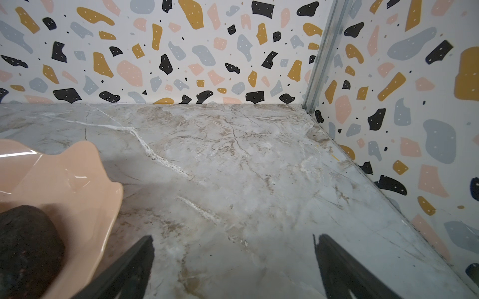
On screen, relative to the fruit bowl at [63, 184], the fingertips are lower.
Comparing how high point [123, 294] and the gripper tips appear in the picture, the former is lower.
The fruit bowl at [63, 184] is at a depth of 19.3 cm.
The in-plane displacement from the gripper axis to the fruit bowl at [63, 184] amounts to 20.0 cm to the left and 3.3 cm down.
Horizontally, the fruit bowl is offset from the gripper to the left.
